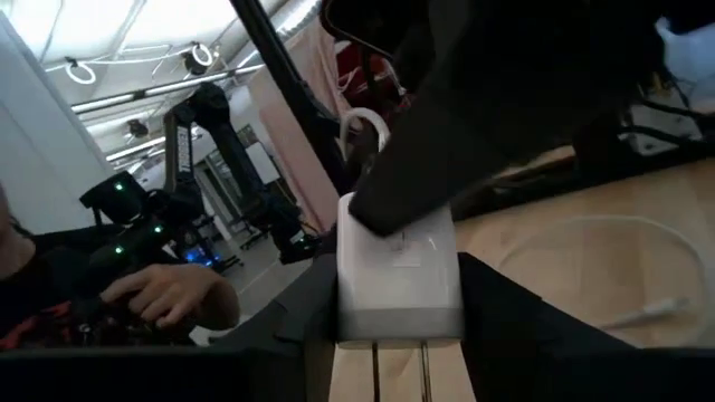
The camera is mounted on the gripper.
### Fingertips: closer than 1.8 inches to the white cube-shaped charger block @ [398, 274]?
A: No
B: Yes
B

